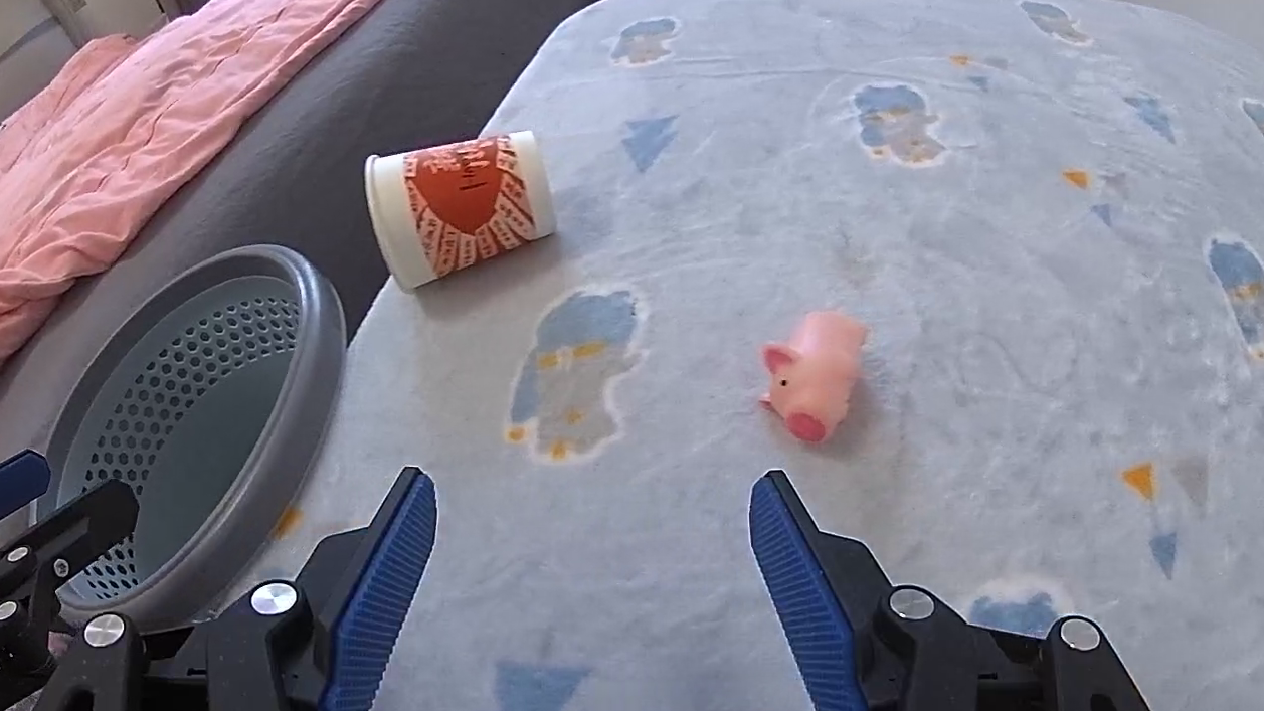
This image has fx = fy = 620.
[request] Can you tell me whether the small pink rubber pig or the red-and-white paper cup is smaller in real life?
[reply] The small pink rubber pig.
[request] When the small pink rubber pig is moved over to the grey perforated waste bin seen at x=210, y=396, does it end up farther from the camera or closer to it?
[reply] Farther.
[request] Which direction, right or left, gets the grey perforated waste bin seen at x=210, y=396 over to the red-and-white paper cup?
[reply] Right.
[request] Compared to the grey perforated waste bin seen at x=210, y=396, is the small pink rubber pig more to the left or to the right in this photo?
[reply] Right.
